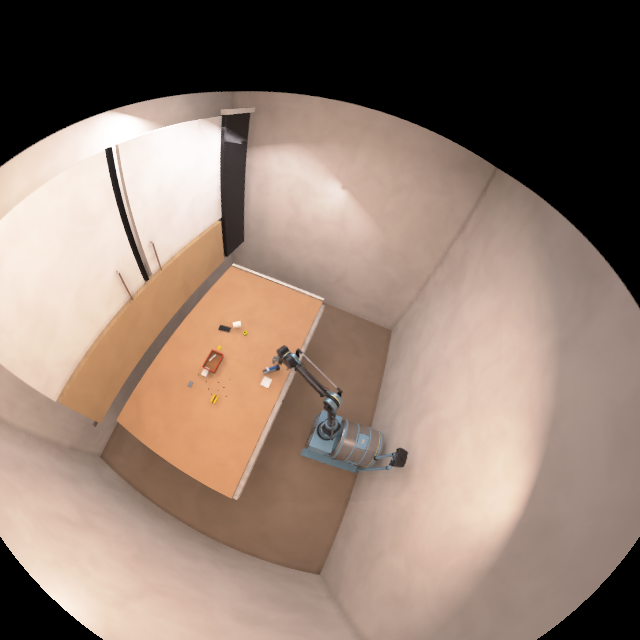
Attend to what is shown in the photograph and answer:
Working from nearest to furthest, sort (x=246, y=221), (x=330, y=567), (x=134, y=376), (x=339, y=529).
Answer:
(x=330, y=567) < (x=339, y=529) < (x=134, y=376) < (x=246, y=221)

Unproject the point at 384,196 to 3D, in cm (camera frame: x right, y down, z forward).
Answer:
(72.1, -138.1, 228.6)

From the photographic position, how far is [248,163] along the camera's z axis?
7.935ft

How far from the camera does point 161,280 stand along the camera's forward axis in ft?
5.950

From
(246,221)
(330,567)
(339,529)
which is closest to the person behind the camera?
(330,567)

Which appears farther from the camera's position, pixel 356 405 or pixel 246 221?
pixel 246 221

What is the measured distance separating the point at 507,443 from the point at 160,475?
3217 mm

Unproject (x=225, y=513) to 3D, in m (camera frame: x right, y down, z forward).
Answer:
(-1.048, 2.147, 1.802)

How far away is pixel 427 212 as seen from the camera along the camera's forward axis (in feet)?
7.327

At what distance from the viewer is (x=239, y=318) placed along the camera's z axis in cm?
237.9

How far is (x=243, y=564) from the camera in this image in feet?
4.161

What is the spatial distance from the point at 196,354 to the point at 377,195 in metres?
2.547

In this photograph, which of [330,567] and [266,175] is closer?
[330,567]

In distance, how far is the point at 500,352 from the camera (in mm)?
1093

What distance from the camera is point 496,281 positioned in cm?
134.1

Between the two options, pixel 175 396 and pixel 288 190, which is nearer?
pixel 175 396

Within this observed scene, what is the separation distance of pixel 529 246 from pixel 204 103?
3.141m

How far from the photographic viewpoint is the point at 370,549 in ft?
3.928

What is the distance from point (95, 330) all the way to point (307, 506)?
2.730 m

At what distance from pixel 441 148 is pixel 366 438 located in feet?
9.792

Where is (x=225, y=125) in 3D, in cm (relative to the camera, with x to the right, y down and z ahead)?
(-90.4, -186.1, 154.8)

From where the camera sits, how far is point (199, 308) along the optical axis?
234.2 centimetres

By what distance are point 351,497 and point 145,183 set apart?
3657 mm
